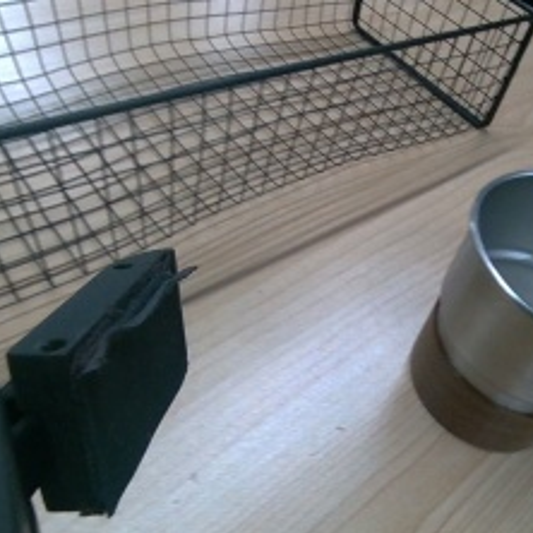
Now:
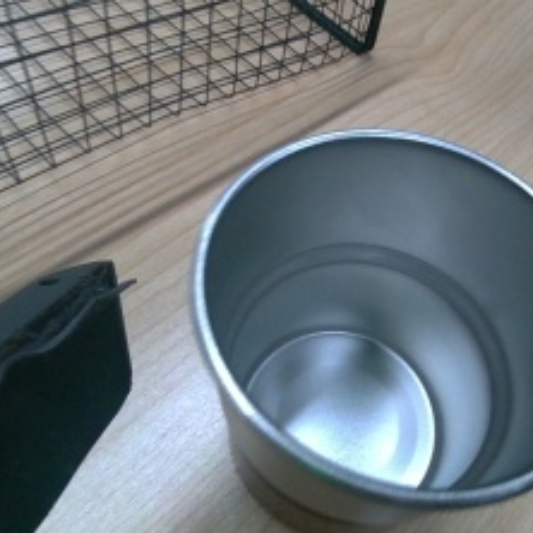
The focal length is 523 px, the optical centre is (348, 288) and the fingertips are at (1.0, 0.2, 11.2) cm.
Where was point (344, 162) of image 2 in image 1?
[518, 192]
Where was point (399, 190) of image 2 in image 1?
out of view
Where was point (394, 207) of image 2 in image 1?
out of view
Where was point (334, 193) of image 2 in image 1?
[511, 210]
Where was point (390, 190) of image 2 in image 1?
out of view
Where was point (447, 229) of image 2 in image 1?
out of view
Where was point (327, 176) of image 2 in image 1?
[508, 201]
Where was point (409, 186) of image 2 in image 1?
out of view
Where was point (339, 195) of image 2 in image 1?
[513, 213]
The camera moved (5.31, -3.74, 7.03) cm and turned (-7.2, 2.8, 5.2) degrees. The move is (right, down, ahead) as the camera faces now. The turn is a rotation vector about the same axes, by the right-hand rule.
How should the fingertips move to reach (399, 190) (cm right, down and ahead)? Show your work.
Match in image 1: out of view, so can't triangulate
Depth ≈ 12.9 cm
Right of the camera = (x - centre x) × depth / focal length = (399 - 348) × 12.9 / 523 = 1.3 cm
Down from the camera = (y - centre y) × depth / focal length = (190 - 288) × 12.9 / 523 = -2.4 cm
From the fingertips = (right, down, depth) - fingertips = (1.3, -2.4, 12.9) - (1.0, 0.2, 11.2) = (0.3, -2.6, 1.7) cm
If I closed now, would that point be between the fingertips? no
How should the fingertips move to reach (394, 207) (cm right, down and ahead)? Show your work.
Match in image 1: out of view, so can't triangulate
Depth ≈ 13.3 cm
Right of the camera = (x - centre x) × depth / focal length = (394 - 348) × 13.3 / 523 = 1.2 cm
Down from the camera = (y - centre y) × depth / focal length = (207 - 288) × 13.3 / 523 = -2.1 cm
From the fingertips = (right, down, depth) - fingertips = (1.2, -2.1, 13.3) - (1.0, 0.2, 11.2) = (0.2, -2.3, 2.1) cm
If I closed now, would that point be between the fingertips? no
